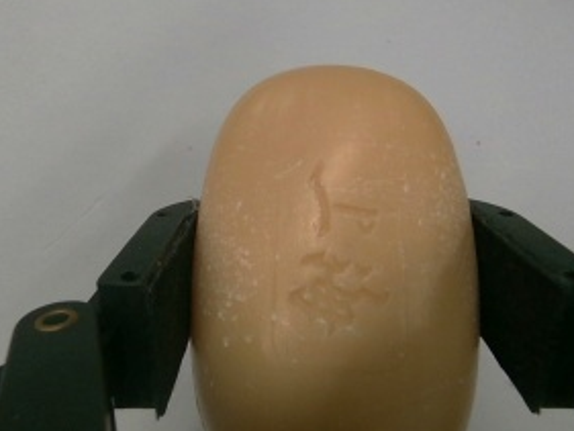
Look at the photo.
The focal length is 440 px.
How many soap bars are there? Just one.
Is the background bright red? No, the background is a plain pale grey.
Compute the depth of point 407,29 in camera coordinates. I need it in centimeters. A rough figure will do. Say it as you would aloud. Eighteen centimetres.
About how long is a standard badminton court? A standard badminton court is about 13.4 metres long.
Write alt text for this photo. An orange-tan bar with worn embossed markings sits between two dark gripper jaws against a pale surface.
